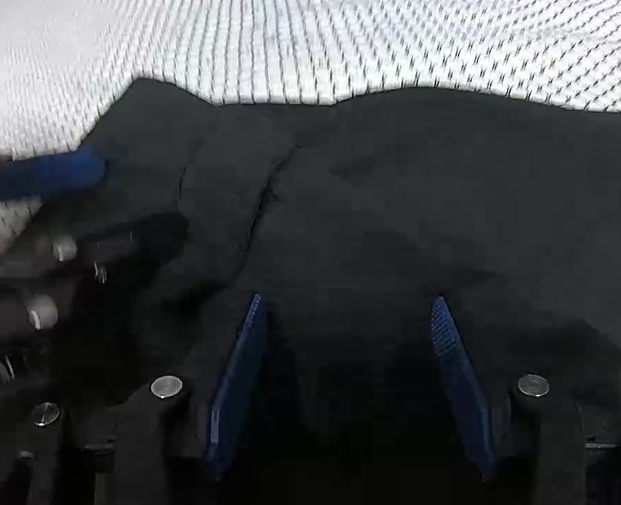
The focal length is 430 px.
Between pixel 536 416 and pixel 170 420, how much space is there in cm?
6.9

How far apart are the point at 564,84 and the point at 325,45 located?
141 mm

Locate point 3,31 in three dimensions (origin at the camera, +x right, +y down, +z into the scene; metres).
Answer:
(-0.356, -0.230, 0.340)

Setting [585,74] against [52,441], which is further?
[585,74]

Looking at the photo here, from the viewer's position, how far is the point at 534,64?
0.198 m

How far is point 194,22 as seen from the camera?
267mm

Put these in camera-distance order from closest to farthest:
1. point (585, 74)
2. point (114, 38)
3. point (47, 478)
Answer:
point (47, 478) → point (585, 74) → point (114, 38)

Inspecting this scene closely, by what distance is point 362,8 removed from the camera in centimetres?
24.8

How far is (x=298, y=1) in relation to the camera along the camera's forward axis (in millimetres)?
263

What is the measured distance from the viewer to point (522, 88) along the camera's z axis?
190 millimetres

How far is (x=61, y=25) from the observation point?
0.311 meters

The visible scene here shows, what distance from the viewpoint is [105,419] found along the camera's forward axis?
74 mm

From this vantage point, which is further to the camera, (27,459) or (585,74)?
(585,74)

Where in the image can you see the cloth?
(504, 222)

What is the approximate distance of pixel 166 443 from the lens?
0.068m

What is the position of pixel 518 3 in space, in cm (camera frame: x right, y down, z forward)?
(14.3, -16.9, 23.3)

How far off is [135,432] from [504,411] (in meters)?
0.069

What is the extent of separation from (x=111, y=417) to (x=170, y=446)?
16mm
